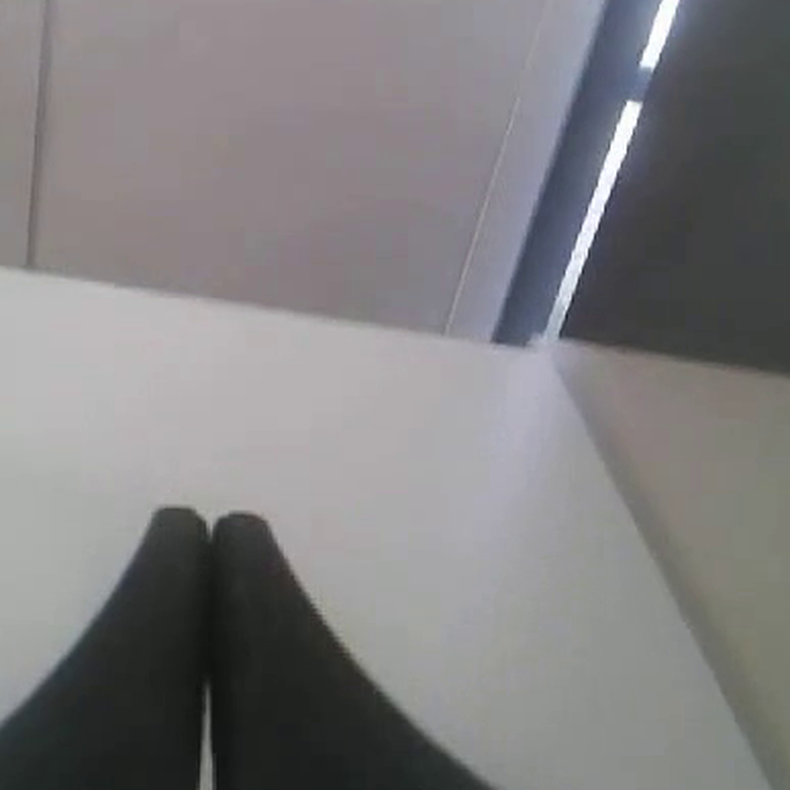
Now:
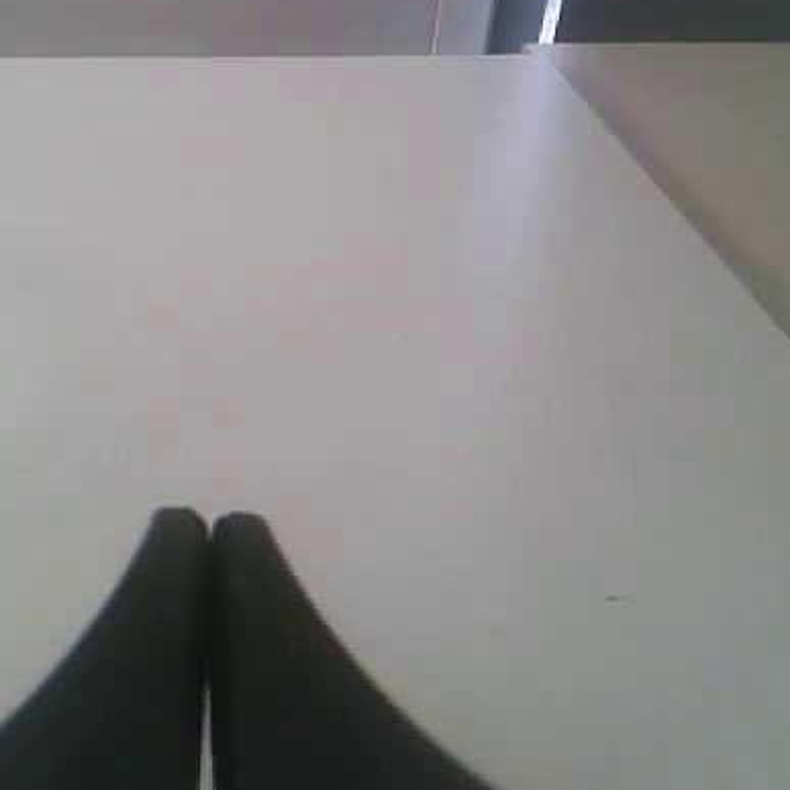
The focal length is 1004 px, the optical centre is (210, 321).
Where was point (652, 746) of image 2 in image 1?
out of view
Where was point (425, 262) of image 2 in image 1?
[415, 551]
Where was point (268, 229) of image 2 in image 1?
[288, 496]
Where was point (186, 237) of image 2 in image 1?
[219, 492]
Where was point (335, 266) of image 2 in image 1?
[340, 542]
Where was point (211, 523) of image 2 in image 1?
on the gripper
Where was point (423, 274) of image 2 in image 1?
[412, 563]
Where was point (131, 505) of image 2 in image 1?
hidden
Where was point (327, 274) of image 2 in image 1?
[332, 549]
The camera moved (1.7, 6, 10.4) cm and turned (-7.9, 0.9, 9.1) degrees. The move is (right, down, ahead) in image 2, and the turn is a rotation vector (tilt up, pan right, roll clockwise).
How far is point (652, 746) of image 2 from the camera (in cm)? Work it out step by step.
Same point in image 1: out of view, so can't triangulate
Depth: about 27.7 cm
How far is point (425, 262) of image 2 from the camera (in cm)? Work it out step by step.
Same point in image 1: (415, 551)
Lens distortion: small
Without the rotation = (415, 551) rotated by (7.9, -0.9, -9.1) degrees = (417, 376)
Shift in y = 376 - 262 = 114 px
Pixels from centre = 376 - 321 = 55 px
Depth = (focal length * move down - pixels from centre * move ahead) / shift = (1004 * 6 - 55 * 10.4) / 114 = (6024 - 572) / 114 = 5452 / 114 = 47.8 cm
